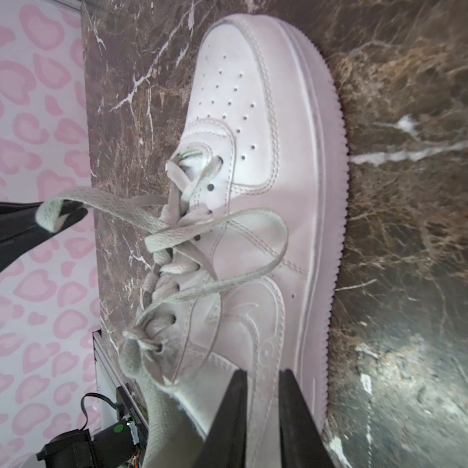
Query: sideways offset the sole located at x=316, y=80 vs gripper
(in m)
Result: 0.031 meters right
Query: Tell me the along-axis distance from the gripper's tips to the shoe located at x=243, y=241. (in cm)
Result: Around 5.6 centimeters
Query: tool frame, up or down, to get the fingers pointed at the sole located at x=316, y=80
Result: Up
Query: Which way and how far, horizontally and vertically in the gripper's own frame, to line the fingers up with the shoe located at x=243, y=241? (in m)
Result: 0.008 meters left, then 0.025 meters up
